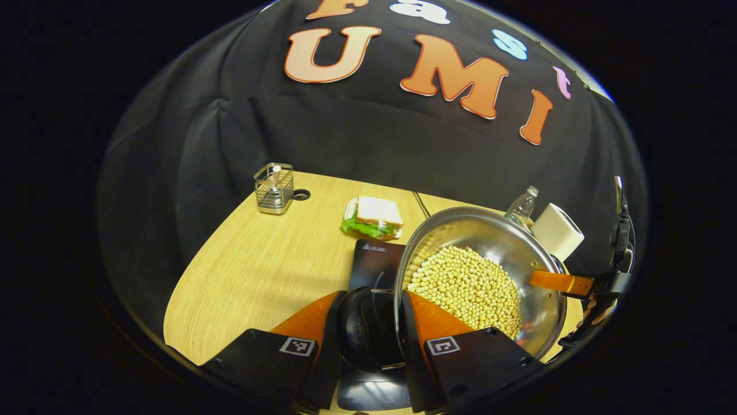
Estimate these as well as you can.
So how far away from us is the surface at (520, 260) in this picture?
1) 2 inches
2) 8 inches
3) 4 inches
2)

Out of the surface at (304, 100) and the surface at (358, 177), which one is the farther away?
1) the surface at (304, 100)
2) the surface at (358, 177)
2)

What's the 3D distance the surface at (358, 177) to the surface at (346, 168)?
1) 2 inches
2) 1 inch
1)

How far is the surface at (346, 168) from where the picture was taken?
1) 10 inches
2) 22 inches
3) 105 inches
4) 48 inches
2)

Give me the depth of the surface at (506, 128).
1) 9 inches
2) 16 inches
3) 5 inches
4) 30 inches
2)

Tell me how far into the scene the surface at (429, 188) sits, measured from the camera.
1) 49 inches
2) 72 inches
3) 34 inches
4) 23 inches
4)

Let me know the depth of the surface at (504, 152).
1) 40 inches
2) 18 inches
2)

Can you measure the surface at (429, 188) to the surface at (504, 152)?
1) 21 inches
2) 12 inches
2)

